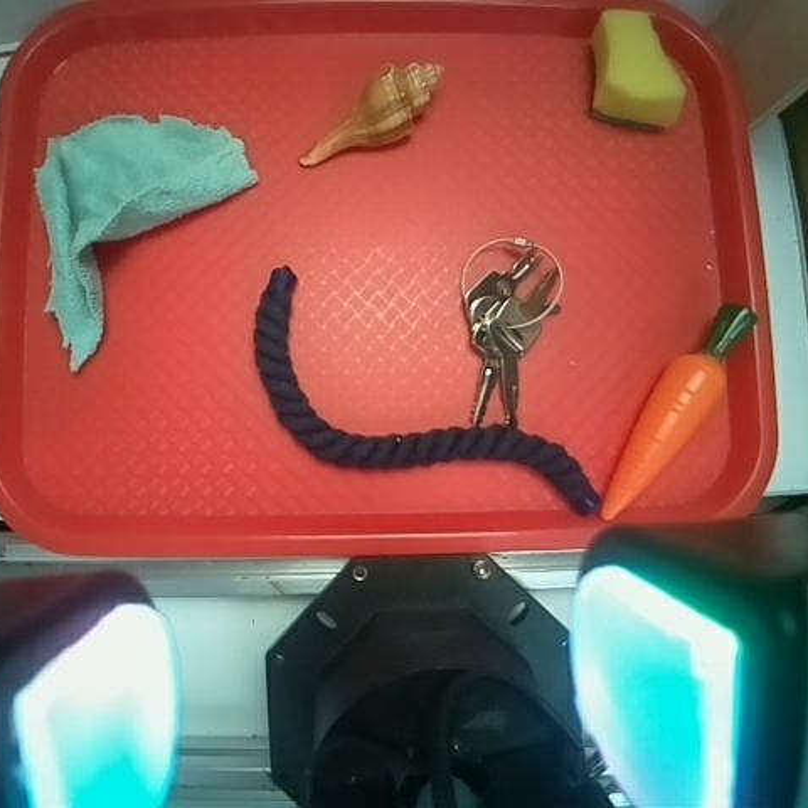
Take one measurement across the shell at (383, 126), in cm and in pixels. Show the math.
Physical size ≈ 2.8 cm
Edge pixels: (358, 104), (399, 141)
Apparent size = sqrt((399 - 358)^2 + (141 - 104)^2) = 55 px
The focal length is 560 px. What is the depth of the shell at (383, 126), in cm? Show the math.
Depth = focal length * physical size / apparent size = 560 * 2.8 / 55 = 28.5 cm
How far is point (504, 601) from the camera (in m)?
0.27
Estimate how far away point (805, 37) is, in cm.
23.4
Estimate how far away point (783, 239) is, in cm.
30.7
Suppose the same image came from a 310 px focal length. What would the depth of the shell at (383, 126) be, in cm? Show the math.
Depth = focal length * physical size / apparent size = 310 * 2.8 / 55 = 15.8 cm
